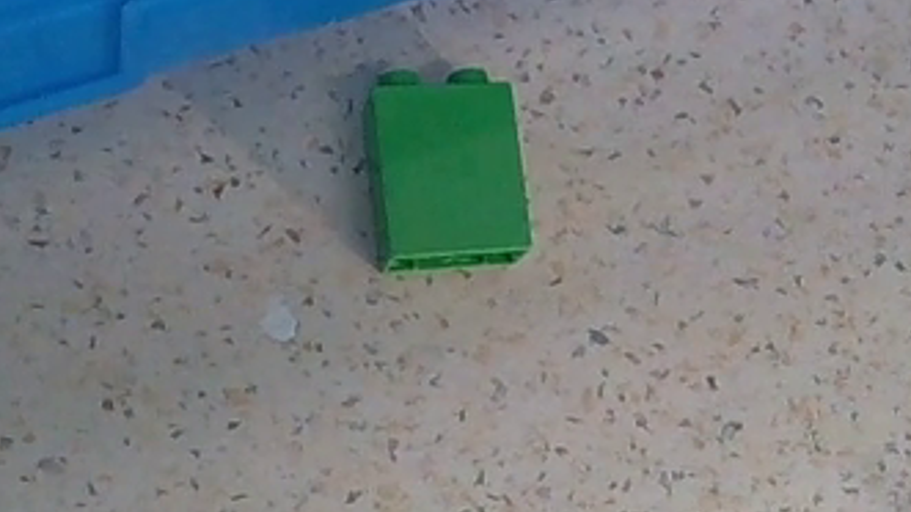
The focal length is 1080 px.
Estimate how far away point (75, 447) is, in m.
0.222
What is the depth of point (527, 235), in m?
0.231
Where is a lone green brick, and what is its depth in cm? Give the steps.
Position in the image: (449, 172)
Edge pixels: (436, 81), (457, 267)
Apparent span = √((457 - 436)² + (267 - 81)²) = 187 px
Actual span ≈ 4.0 cm
Depth = focal length · actual span / apparent span = 1080 · 4.0 / 187 = 23.1 cm
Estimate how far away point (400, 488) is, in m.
0.234
